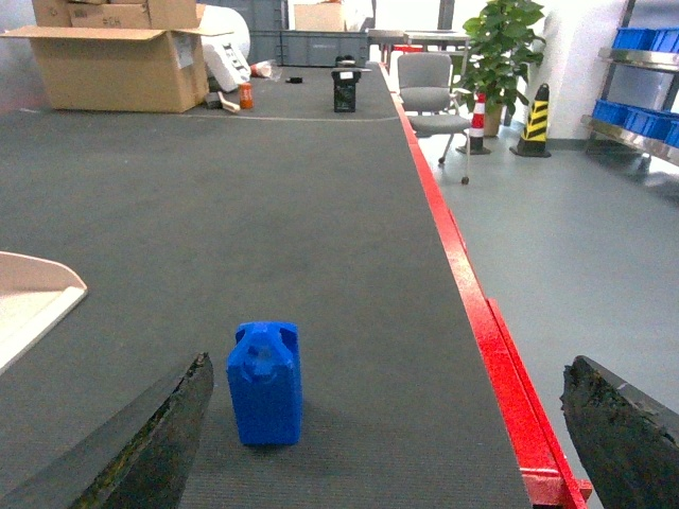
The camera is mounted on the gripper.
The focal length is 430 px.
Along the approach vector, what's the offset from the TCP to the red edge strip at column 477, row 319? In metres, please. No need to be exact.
0.30 metres

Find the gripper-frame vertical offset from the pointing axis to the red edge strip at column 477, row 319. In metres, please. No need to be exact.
down: 0.22 metres

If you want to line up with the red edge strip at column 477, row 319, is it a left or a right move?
right

